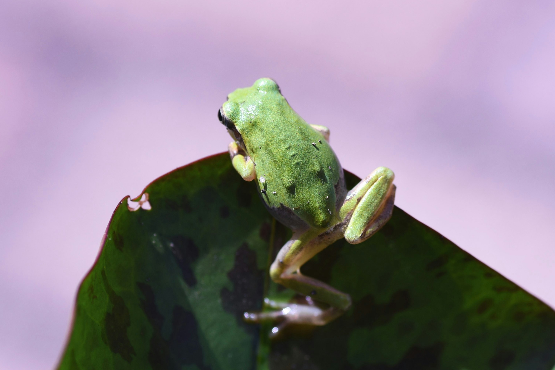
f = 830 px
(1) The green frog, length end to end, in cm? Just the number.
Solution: 4.4
